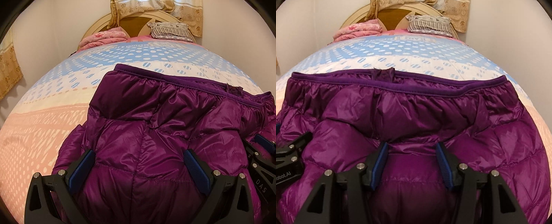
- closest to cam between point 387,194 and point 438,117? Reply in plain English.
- Point 387,194, I think.
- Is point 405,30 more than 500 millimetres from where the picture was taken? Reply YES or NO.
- YES
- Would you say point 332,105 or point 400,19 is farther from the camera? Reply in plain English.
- Point 400,19, it's more distant.
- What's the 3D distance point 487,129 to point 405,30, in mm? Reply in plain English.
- Just about 1526 millimetres.
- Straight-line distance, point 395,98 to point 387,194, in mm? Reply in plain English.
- Roughly 84 millimetres in a straight line.
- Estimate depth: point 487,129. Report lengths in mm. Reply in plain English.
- Its depth is about 120 millimetres.
